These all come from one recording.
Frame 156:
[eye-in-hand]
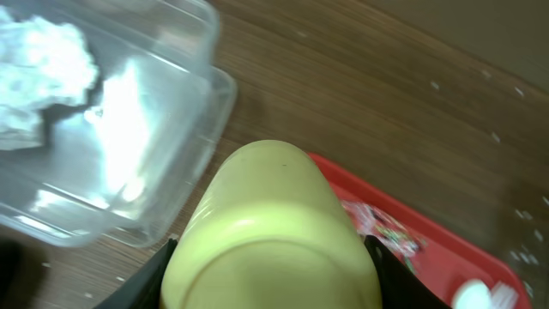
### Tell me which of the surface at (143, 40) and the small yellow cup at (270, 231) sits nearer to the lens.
the small yellow cup at (270, 231)

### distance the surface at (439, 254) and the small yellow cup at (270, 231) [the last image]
29.5 cm

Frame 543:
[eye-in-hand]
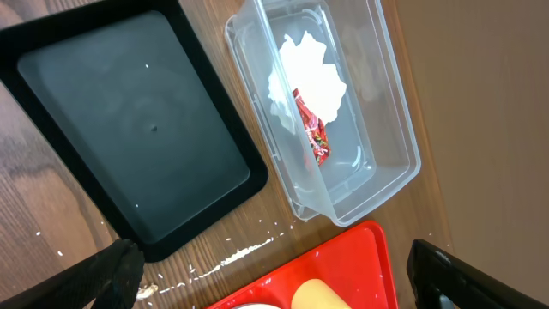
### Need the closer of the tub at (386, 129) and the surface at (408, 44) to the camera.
the tub at (386, 129)

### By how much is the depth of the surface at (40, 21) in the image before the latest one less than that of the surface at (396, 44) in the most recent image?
27.2 cm

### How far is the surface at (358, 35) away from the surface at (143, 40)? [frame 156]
24.9 cm

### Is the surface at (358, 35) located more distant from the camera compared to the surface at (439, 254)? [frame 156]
yes

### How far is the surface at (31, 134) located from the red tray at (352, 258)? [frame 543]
49.2 cm

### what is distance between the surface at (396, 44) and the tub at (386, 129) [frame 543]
20.1 cm

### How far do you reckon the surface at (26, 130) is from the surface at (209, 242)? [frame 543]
24.1 cm

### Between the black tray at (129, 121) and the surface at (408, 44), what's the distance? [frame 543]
51.9 cm

